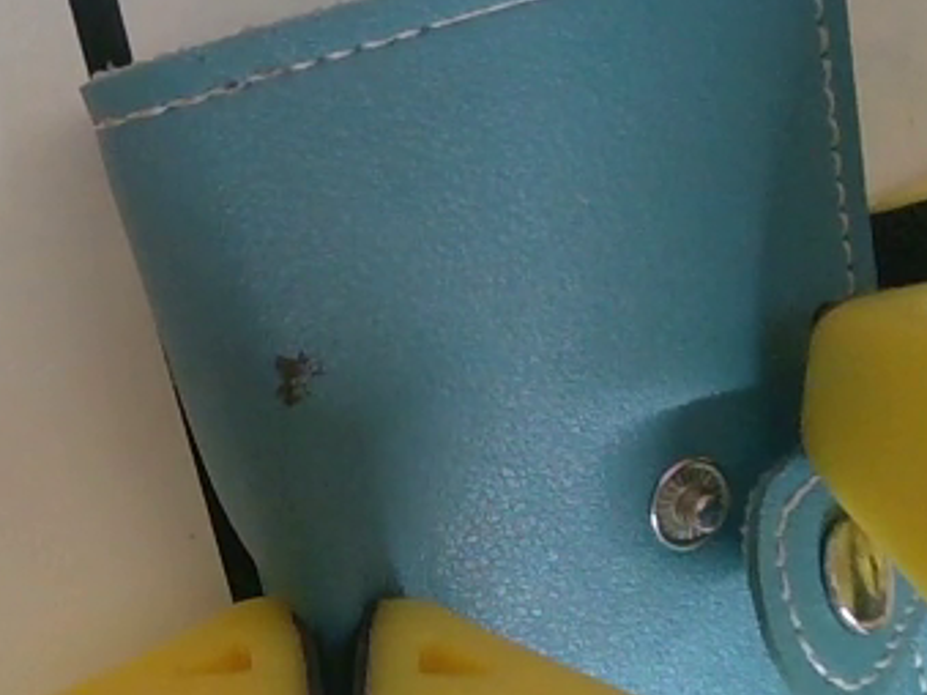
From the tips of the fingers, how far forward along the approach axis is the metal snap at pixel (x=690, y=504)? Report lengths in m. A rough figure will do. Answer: 0.01 metres
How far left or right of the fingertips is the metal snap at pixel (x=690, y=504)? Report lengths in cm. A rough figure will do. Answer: Right: 3 centimetres
